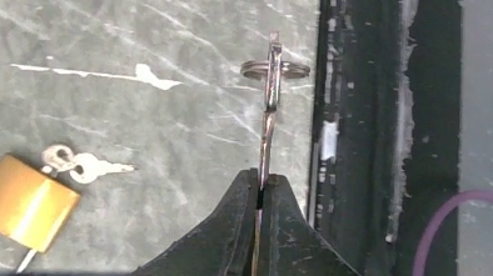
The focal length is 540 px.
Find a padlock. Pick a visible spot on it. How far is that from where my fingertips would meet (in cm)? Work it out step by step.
Where the fingertips would meet: at (266, 185), depth ≈ 14.9 cm
Padlock: at (23, 202), depth ≈ 34.8 cm
Forward = object depth − fingertip depth = 34.8 − 14.9 = 19.9 cm
Right of the fingertips ≈ -16.6 cm
Down from the fingertips ≈ 3.5 cm
Straight-line distance = √(forward² + right² + down²) = √(19.9² + (-16.6)² + 3.5²) = 26.1 cm
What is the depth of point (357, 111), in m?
0.430
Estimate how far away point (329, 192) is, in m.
0.418
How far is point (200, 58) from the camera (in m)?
0.405
